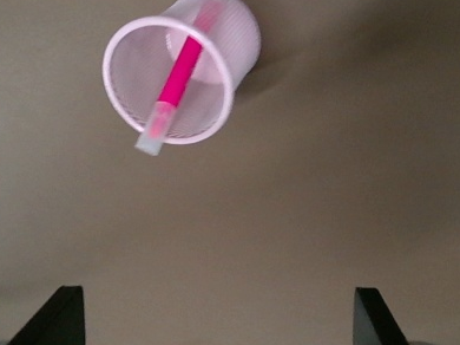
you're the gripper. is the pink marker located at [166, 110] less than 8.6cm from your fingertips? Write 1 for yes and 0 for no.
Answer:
0
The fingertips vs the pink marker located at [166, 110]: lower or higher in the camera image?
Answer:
lower
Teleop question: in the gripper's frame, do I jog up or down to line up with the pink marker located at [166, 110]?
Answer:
up
